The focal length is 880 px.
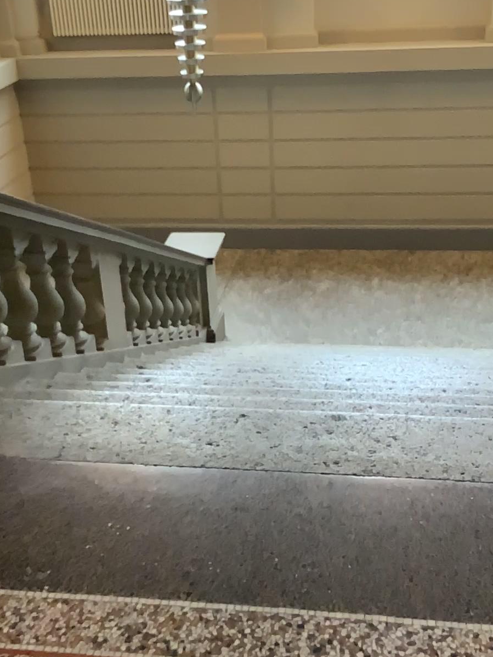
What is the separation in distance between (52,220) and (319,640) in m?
2.46

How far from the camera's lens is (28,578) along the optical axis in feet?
6.97

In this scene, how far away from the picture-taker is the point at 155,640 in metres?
1.93

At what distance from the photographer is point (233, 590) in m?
2.06

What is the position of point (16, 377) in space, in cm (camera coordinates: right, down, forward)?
(-85, 18, 324)

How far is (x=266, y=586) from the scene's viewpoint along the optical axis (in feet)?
6.80

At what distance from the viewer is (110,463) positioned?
101 inches

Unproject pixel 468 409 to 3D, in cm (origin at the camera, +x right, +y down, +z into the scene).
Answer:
(74, 27, 294)

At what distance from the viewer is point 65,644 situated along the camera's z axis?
1932mm

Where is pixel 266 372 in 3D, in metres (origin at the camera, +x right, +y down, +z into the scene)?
(0.08, 0.18, 3.50)

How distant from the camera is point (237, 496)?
2404mm

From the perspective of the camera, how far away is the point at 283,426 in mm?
2794

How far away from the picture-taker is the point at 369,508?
2.33 m
